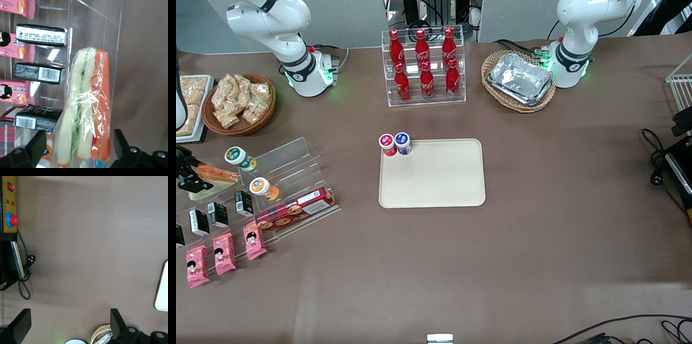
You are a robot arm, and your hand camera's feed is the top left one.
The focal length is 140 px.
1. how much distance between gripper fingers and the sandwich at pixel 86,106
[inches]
1.3 in
